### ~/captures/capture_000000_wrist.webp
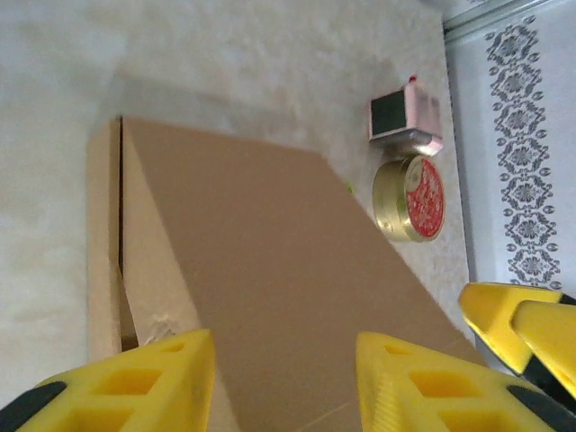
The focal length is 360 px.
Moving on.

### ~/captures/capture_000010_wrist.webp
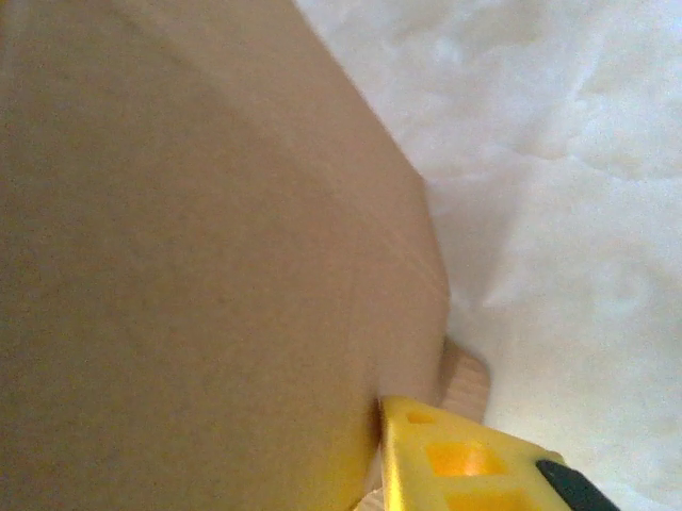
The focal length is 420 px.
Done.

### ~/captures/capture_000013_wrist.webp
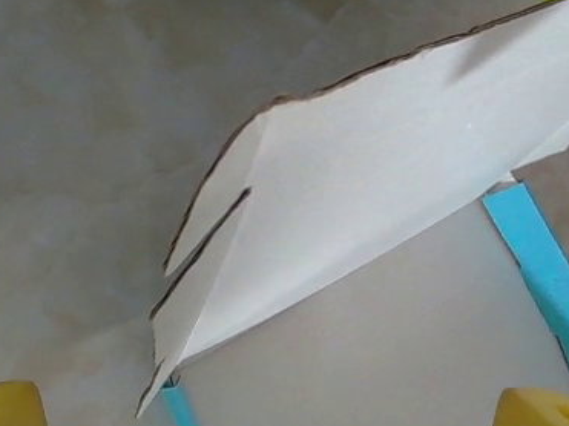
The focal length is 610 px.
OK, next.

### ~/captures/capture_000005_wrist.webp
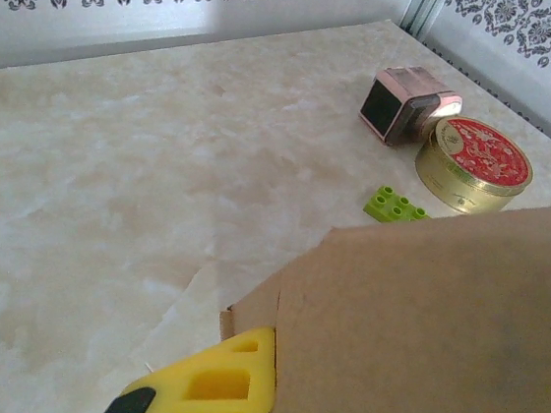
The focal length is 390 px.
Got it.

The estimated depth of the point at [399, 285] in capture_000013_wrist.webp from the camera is twenty-nine centimetres.
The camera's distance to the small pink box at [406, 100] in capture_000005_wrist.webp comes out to thirty-six centimetres.
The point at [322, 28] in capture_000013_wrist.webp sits thirty-one centimetres from the camera.
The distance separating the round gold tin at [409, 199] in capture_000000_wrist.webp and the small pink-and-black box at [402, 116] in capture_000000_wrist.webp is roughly nine centimetres.
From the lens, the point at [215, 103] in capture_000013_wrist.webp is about twenty-eight centimetres away.
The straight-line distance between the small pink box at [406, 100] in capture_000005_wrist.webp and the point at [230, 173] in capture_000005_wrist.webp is eighteen centimetres.
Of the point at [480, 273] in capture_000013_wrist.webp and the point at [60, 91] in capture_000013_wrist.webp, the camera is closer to the point at [60, 91] in capture_000013_wrist.webp.
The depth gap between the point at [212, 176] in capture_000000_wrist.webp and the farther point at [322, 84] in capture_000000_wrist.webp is seventeen centimetres.
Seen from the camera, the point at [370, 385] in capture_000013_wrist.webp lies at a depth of twenty-eight centimetres.
